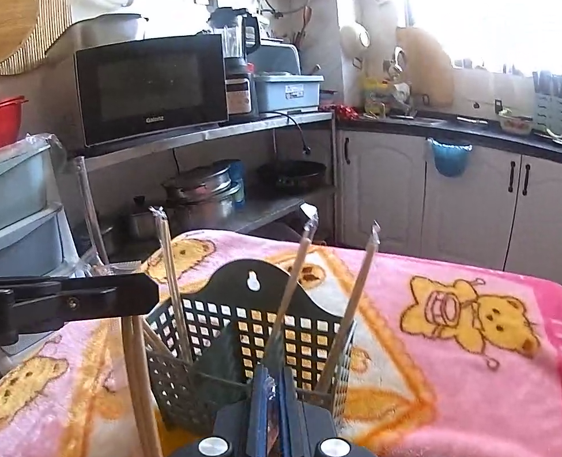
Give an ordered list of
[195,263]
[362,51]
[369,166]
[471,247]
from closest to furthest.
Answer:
[195,263] → [471,247] → [369,166] → [362,51]

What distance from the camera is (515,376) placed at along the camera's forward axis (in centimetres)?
32.4

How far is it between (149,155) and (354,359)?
116.5 cm

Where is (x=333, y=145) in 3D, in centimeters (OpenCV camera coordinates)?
(24.3, -39.4, 161.7)

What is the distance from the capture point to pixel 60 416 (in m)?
0.31

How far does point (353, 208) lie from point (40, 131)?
4.554 ft

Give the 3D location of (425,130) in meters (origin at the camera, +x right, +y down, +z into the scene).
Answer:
(0.595, -0.427, 1.361)

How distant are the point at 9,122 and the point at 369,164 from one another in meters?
1.40

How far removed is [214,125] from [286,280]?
92.5cm

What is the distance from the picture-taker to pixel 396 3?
1.70m

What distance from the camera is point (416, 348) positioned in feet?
1.29

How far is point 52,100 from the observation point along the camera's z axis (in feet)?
2.76

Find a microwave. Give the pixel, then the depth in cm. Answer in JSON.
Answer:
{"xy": [151, 84], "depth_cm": 81.3}

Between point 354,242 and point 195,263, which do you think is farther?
point 354,242

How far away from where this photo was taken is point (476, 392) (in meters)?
0.31

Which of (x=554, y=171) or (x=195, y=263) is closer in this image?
(x=195, y=263)

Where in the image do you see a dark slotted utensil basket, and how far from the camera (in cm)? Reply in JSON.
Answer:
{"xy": [252, 326], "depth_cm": 30.6}

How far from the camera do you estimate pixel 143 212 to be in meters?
1.15

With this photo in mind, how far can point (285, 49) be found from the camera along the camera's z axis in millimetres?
1534
